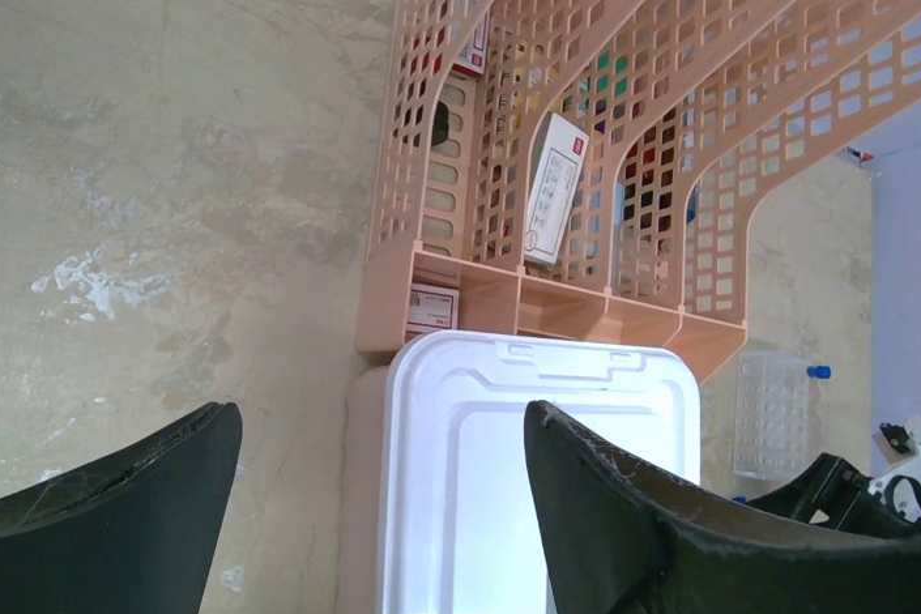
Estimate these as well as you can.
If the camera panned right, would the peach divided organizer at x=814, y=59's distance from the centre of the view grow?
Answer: no
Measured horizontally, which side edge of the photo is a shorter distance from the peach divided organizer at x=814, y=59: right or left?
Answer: right
